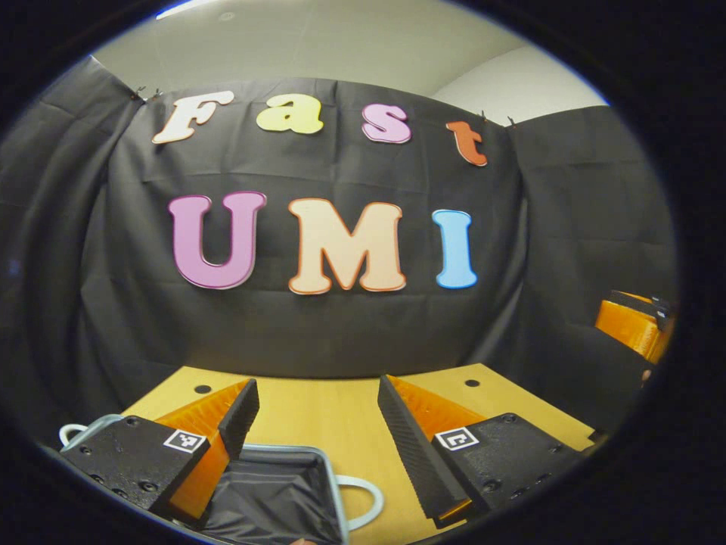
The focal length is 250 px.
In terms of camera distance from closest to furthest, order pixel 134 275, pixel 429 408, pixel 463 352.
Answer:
pixel 429 408, pixel 134 275, pixel 463 352

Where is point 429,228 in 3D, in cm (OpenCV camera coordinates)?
(21.3, -15.6, 73.6)

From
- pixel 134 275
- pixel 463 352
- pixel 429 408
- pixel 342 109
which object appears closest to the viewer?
pixel 429 408

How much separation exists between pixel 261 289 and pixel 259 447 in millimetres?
470

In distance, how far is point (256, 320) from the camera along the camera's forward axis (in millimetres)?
635

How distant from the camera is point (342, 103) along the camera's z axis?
664 millimetres

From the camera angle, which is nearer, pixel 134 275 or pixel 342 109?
pixel 134 275

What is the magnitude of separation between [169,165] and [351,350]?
0.909m

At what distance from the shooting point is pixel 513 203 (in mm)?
843

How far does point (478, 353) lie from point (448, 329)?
215mm

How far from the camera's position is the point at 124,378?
47.0 cm

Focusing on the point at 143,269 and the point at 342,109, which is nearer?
the point at 143,269

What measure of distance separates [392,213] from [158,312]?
827 mm

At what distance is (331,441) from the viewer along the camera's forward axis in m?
0.387

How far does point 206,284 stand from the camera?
587 millimetres

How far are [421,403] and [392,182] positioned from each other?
71.8 centimetres

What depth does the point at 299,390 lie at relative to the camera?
23.26 inches

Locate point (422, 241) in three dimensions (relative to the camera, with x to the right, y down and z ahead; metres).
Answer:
(0.186, -0.106, 0.730)

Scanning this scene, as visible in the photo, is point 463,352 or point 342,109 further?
point 463,352

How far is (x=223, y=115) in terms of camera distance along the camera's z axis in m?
0.555

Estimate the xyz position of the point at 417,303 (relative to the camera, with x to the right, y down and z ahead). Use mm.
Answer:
(173, 106, 735)

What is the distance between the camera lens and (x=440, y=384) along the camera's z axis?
64.6cm

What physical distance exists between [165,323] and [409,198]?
913mm
